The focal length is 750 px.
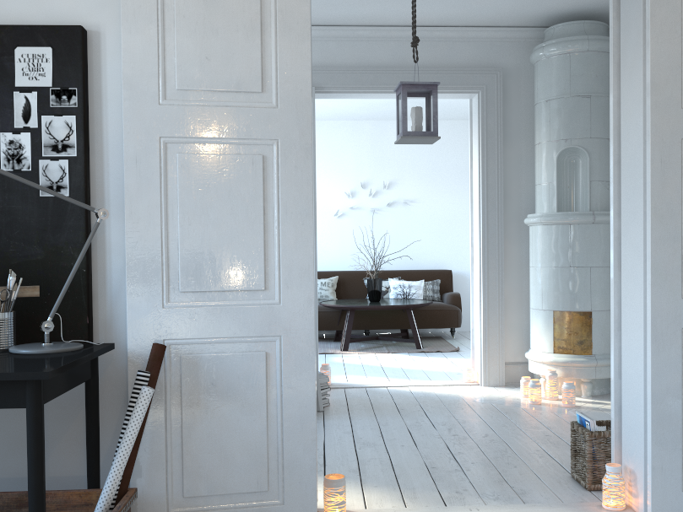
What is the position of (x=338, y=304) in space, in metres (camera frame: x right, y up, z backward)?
(-0.04, -0.54, -8.33)

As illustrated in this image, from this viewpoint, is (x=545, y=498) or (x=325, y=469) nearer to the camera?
(x=545, y=498)

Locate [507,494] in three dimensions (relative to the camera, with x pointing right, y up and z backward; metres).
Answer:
(0.73, -1.05, -3.24)

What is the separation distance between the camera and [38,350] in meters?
2.42

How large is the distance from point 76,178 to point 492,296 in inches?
151

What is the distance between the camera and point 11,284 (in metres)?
2.58

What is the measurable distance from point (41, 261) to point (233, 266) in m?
0.70

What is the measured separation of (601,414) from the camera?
189 inches

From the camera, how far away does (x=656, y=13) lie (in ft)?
9.16

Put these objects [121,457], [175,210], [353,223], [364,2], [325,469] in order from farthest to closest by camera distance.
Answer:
1. [353,223]
2. [364,2]
3. [325,469]
4. [175,210]
5. [121,457]

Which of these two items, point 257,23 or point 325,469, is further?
point 325,469

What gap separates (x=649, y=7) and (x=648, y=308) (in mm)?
1134

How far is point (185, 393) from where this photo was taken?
2686mm

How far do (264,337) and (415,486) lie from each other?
1174 millimetres

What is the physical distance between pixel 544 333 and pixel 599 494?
2.32 meters

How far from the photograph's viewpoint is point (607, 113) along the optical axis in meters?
5.38

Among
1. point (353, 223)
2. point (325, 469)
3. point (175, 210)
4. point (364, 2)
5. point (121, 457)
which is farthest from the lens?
point (353, 223)

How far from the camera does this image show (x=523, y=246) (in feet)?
19.4

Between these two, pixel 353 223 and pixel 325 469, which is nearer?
pixel 325 469

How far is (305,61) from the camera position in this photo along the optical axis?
2762mm

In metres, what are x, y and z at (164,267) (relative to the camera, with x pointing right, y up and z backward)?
(-0.63, -0.04, -2.67)

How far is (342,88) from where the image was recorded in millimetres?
5827

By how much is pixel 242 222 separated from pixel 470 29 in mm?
3745
